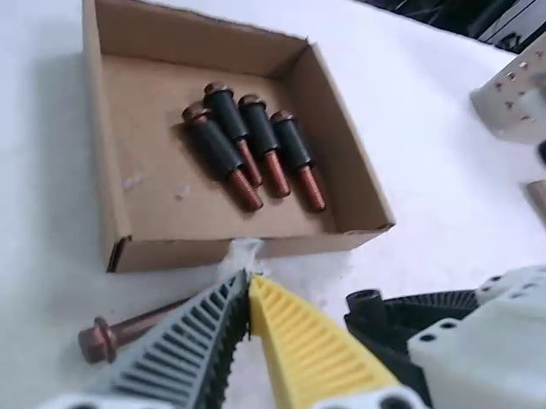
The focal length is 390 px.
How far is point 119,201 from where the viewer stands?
16.2 centimetres

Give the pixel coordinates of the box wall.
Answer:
(229,248)

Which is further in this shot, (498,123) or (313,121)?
(498,123)

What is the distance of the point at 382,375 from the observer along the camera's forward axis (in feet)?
0.266

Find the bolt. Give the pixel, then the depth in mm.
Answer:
(126, 330), 164 mm

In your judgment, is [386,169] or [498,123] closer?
[386,169]

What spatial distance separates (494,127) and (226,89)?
12.53 inches

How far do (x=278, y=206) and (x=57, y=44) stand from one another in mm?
169

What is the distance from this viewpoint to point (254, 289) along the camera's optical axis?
11.6 centimetres

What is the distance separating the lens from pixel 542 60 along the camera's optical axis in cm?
36.5

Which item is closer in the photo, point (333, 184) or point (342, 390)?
point (342, 390)

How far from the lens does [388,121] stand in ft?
1.186

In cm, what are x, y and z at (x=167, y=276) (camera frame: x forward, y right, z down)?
(19.7, -5.3, 3.7)

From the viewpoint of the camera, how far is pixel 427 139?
37.8 centimetres

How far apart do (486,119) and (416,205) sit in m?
0.185

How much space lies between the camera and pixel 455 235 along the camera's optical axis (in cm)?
32.0

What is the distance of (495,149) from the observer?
429mm

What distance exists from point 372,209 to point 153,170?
0.130 meters

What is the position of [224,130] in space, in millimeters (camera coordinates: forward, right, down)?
(242, -30, -46)
